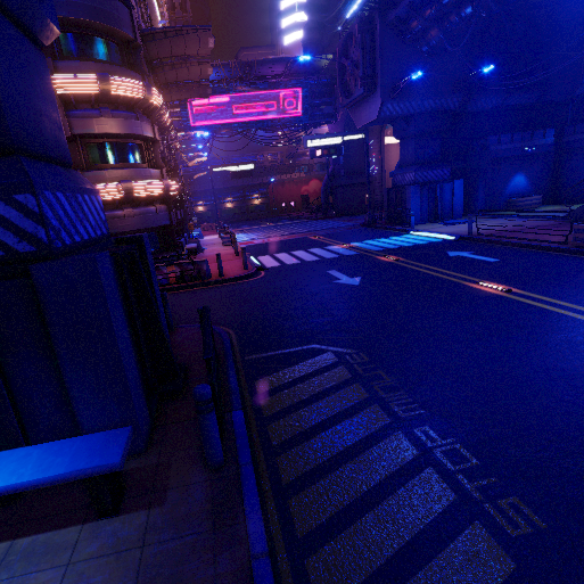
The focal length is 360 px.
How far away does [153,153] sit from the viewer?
20.8 meters

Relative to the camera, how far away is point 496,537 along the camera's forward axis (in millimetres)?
3461

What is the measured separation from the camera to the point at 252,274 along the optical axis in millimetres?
16399

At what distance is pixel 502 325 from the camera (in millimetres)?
8343

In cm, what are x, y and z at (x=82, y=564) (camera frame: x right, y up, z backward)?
(-200, -260, -324)

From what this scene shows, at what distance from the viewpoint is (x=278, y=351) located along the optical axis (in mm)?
8117

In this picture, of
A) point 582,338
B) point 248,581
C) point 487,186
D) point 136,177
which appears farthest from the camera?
point 487,186

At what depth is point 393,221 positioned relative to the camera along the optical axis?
27.4 meters

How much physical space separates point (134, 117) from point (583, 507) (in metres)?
21.8

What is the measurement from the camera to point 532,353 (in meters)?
6.94

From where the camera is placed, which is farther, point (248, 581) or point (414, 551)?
point (414, 551)

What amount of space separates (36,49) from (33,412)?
5.63 metres

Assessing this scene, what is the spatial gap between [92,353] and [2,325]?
1.09 m

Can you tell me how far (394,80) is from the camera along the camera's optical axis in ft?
78.2

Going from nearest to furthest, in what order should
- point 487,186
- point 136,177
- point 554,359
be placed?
point 554,359, point 136,177, point 487,186

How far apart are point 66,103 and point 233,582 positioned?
2053 cm

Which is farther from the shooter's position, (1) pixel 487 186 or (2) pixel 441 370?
(1) pixel 487 186

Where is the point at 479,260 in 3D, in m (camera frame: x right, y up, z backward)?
(7.22, 1.20, -14.72)

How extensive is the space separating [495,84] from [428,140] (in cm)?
548

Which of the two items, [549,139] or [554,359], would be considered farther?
[549,139]

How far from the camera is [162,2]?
83.7 ft

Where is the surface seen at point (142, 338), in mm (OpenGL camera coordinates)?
(-2551, -802, -6012)

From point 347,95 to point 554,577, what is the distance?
28981mm
